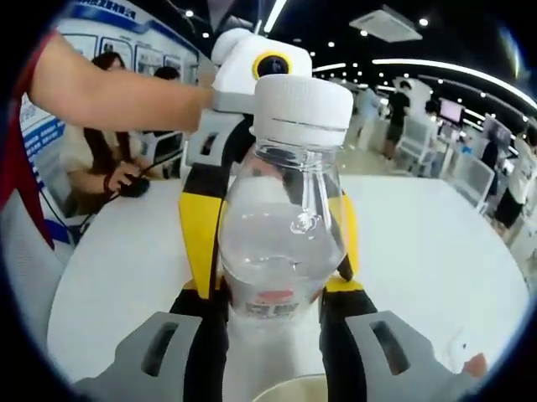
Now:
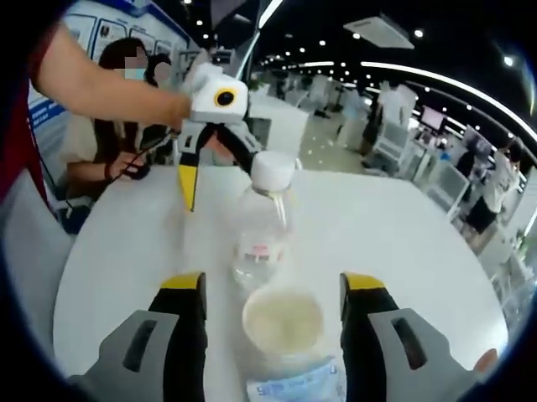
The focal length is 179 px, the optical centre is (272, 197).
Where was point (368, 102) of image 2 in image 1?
[384, 101]
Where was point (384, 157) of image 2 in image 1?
[407, 156]
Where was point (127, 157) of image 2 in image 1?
[127, 168]
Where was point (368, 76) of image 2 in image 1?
[381, 74]
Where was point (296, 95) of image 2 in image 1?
hidden
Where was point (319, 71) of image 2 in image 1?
[332, 74]
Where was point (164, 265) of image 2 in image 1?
[153, 305]
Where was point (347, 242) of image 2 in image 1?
[393, 264]
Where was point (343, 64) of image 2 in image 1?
[355, 65]
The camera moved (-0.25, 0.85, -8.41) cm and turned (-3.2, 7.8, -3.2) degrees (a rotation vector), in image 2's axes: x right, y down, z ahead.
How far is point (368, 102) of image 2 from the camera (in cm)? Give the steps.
In image 1: (384, 101)
Lens distortion: too large to triangulate
Estimated depth ≈ 291.6 cm
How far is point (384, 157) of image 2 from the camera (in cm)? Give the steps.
In image 1: (407, 156)
Lens distortion: too large to triangulate
Estimated depth ≈ 226.1 cm
